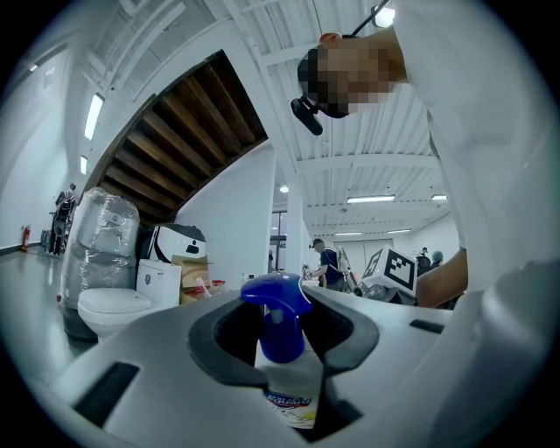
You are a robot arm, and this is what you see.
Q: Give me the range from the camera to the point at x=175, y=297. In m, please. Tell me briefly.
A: Roughly 0.72 m.
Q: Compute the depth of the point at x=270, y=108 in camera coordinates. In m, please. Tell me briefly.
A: 1.20 m.
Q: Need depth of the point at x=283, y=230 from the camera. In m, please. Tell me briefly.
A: 5.20 m or so.
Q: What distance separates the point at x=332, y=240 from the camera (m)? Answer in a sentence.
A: Its depth is about 5.10 m.
